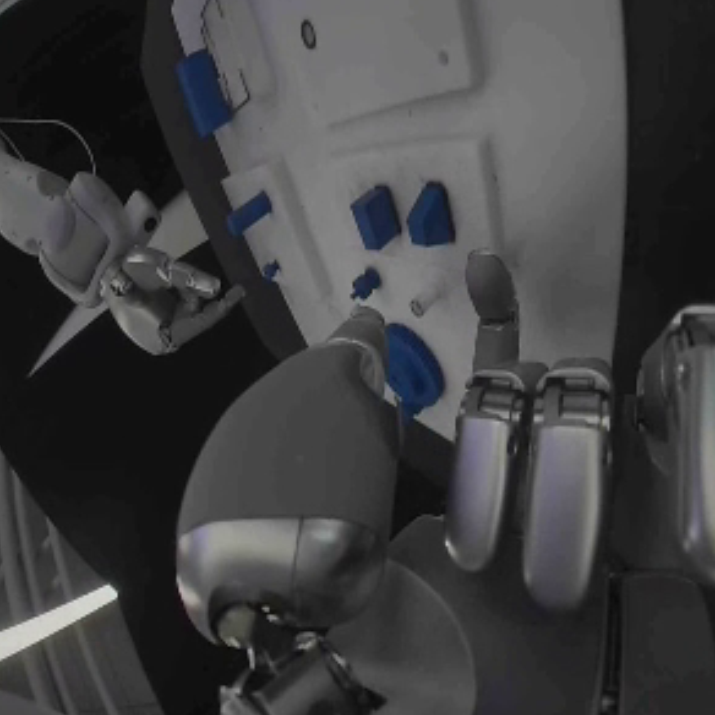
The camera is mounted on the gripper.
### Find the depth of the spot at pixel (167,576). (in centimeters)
118.5 cm

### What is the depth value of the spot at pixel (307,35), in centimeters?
13.4 cm

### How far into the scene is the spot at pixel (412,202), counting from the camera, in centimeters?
14.4 cm

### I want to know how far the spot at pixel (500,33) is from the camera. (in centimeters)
7.9 cm

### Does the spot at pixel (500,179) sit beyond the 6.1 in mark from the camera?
no

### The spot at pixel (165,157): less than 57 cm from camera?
no

